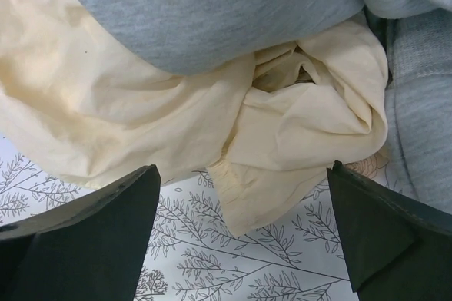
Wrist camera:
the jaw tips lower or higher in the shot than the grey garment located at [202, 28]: lower
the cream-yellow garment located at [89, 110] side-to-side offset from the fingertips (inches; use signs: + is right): -3.0
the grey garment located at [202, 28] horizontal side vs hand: left
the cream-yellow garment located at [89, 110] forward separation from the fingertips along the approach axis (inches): 0.9
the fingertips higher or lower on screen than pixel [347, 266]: higher
